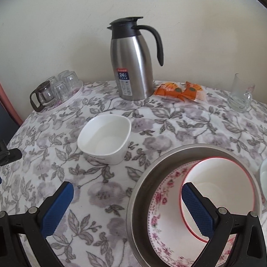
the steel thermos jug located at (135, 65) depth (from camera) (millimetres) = 345
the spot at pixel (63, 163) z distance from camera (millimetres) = 297
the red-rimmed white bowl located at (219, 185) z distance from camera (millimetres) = 179
